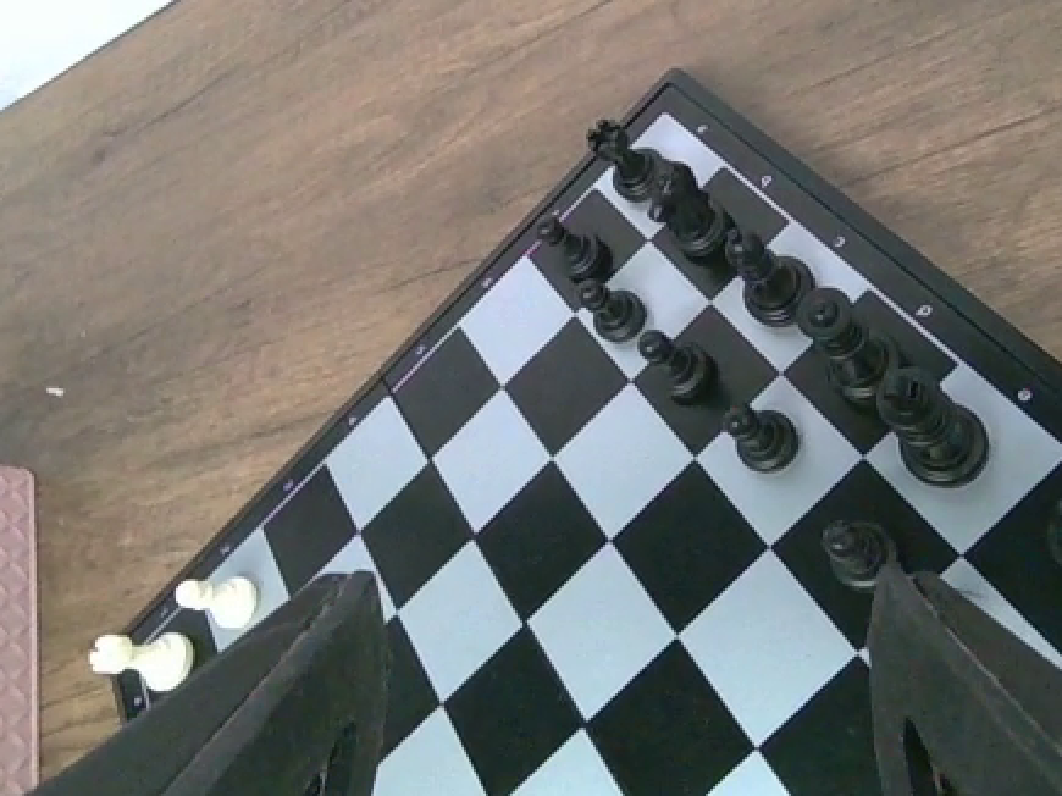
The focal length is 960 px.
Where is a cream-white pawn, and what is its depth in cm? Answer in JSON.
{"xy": [162, 660], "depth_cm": 30.2}
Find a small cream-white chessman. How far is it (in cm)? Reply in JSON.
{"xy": [228, 599], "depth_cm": 30.0}
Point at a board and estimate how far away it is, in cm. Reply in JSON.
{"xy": [628, 689], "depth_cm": 23.3}
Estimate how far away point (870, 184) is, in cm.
27.8
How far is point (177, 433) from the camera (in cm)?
38.7
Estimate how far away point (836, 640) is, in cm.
21.4
